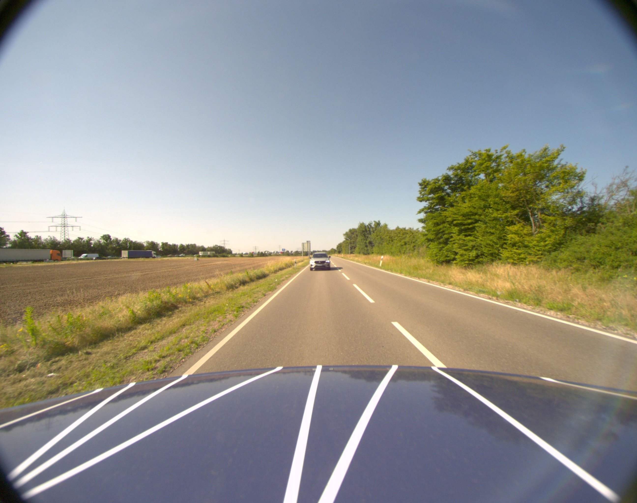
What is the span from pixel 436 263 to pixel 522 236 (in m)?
6.47

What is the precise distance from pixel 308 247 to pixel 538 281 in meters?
45.9

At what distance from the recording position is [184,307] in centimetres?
734

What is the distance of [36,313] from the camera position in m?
8.92

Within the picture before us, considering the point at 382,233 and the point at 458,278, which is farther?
the point at 382,233

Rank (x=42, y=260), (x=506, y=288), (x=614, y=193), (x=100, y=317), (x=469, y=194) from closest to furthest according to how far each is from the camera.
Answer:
(x=100, y=317) < (x=506, y=288) < (x=614, y=193) < (x=469, y=194) < (x=42, y=260)

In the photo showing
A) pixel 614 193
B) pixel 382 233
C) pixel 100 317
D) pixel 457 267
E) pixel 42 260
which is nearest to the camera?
pixel 100 317

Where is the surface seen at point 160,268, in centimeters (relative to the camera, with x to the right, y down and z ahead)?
(-2737, 249, 3852)

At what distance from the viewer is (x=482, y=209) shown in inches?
458

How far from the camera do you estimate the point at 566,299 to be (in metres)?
6.10

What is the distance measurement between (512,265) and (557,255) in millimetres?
1637

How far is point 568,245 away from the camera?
8.85 m

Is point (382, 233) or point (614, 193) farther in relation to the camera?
point (382, 233)

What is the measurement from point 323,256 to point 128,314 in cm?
1711

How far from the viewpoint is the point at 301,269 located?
23534 mm

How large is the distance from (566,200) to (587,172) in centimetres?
120

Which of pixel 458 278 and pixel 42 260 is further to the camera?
pixel 42 260

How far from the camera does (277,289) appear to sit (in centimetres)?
1095

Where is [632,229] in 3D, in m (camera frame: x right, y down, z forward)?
(9.82, -0.76, 7.02)

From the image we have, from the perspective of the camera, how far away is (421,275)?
44.4 feet

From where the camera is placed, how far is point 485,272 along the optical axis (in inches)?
455

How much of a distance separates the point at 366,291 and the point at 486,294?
14.2 ft

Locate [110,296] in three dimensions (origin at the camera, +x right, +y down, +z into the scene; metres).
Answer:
(-11.70, 2.39, 12.51)
